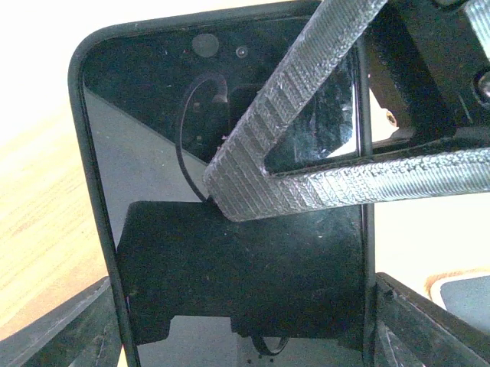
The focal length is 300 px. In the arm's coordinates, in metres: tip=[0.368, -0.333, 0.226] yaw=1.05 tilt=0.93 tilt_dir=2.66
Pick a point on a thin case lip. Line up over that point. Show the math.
Thin case lip: at (136, 28)
Where the gripper would land: (246, 294)
Gap right in the picture ~ -0.022 m
Gap up in the picture ~ 0.052 m
Picture right, in the arm's axes = (cos(yaw), sin(yaw)) = (cos(1.05), sin(1.05)) = (0.498, 0.867)
Picture up, in the arm's axes = (-sin(yaw), cos(yaw)) = (-0.867, 0.498)
Move = gap right * picture right + gap up * picture up = -0.022 * (0.498, 0.867) + 0.052 * (-0.867, 0.498) = (-0.056, 0.007) m
Goal = tip + move = (0.368, -0.333) + (-0.056, 0.007) = (0.312, -0.326) m
Length of the move = sqrt((-0.056)**2 + 0.007**2) = 0.056 m
Lined up before moving (within 0.02 m)? 0.056 >= 0.02, so no
